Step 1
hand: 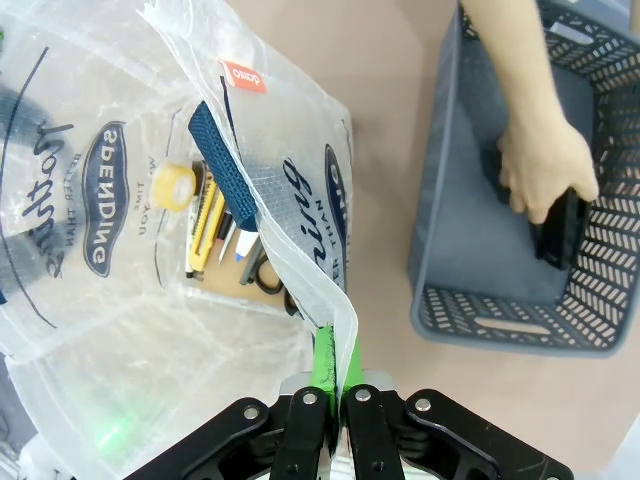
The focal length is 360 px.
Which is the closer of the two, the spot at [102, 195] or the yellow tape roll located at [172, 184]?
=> spot at [102, 195]
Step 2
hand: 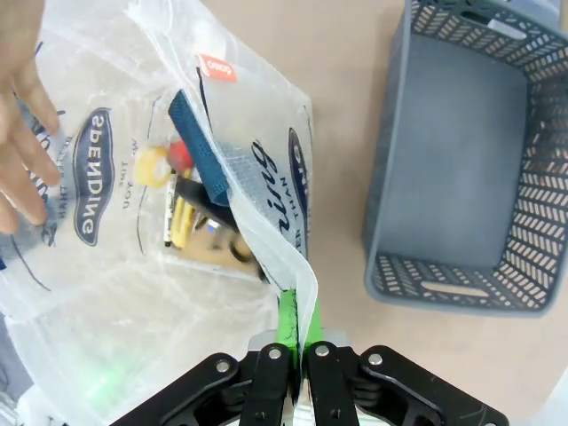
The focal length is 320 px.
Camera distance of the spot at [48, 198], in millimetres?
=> 208
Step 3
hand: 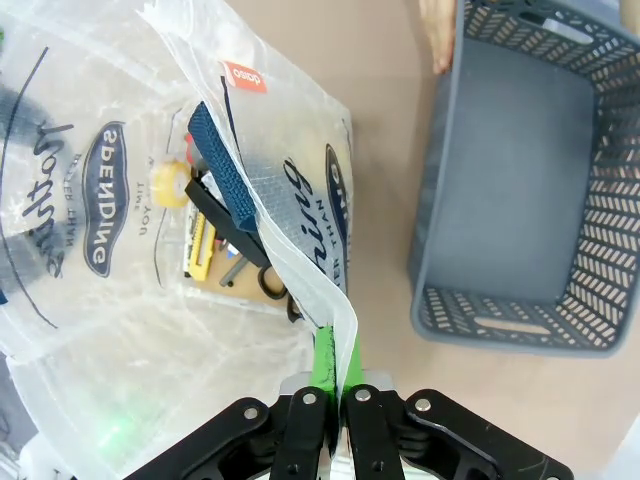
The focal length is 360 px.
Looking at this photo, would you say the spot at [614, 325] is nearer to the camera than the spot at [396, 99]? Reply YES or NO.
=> YES
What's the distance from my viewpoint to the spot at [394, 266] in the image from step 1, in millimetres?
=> 391
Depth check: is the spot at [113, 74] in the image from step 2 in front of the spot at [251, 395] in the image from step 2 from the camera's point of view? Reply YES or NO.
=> NO
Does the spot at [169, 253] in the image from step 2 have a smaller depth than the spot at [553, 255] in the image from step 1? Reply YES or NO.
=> NO
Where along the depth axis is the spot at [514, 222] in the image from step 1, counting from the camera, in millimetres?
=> 350
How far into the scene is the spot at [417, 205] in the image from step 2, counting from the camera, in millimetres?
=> 358
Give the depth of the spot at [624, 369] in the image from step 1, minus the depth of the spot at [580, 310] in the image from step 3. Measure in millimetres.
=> 63
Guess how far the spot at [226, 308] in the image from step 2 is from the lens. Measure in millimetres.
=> 355
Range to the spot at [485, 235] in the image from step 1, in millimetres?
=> 356
